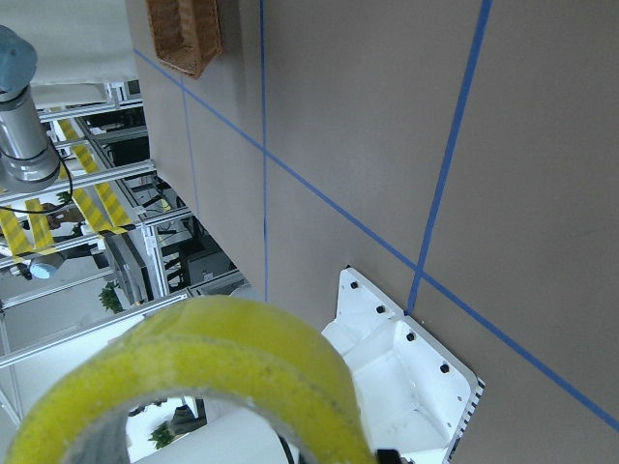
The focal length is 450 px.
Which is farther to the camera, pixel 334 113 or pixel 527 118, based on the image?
pixel 334 113

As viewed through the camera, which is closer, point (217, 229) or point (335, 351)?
point (335, 351)

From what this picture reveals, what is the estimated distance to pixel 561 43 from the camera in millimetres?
349

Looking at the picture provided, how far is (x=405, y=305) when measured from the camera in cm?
61.6

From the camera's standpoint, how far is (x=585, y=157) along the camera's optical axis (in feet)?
1.180

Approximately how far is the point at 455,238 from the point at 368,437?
409mm

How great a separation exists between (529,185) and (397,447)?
40.4cm

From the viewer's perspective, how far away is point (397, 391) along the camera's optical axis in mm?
639

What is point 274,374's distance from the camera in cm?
11.3

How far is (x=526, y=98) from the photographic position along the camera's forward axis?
0.386m

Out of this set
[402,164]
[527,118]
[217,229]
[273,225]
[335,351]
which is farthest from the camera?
[217,229]

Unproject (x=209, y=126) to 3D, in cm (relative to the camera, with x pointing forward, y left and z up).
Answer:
(102.6, 23.0, 24.0)

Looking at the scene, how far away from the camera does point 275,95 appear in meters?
0.743

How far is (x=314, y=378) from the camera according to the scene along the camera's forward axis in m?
0.116

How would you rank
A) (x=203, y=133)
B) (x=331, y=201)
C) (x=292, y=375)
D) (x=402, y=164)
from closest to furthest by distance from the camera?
(x=292, y=375) → (x=402, y=164) → (x=331, y=201) → (x=203, y=133)

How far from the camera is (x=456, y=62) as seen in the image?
1.426 feet

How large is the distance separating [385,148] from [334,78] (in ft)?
0.416

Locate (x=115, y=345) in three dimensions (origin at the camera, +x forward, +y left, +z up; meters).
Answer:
(0.118, 0.051, -0.030)

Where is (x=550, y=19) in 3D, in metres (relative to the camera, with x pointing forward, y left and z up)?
(0.351, -0.191, 0.167)

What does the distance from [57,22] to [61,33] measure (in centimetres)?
3.8

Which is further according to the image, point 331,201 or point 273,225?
point 273,225

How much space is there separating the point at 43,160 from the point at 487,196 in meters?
0.870

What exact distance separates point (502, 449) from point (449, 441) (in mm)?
77
